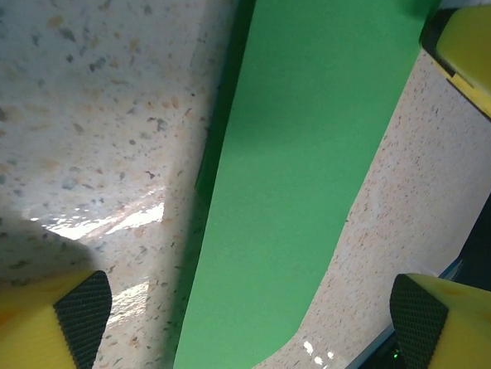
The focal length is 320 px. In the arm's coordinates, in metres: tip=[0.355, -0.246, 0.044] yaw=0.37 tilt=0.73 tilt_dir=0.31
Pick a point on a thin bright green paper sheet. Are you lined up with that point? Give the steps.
Thin bright green paper sheet: at (332, 50)
Going straight down, the gripper lands at: (189, 233)
Gap right in the image ≈ 0.060 m
Gap up in the image ≈ 0.056 m
Image right, in the arm's axes = (cos(yaw), sin(yaw)) = (cos(0.37), sin(0.37)) = (0.932, 0.362)
Image up, in the arm's axes = (-sin(yaw), cos(yaw)) = (-0.362, 0.932)
Move = gap right * image right + gap up * image up = 0.060 * (0.932, 0.362) + 0.056 * (-0.362, 0.932) = (0.036, 0.074) m
Goal = tip + move = (0.355, -0.246) + (0.036, 0.074) = (0.391, -0.172) m
Distance to move = sqrt(0.036^2 + 0.074^2) = 0.082 m
Lined up (within 0.02 m)? 0.082 >= 0.02, so no
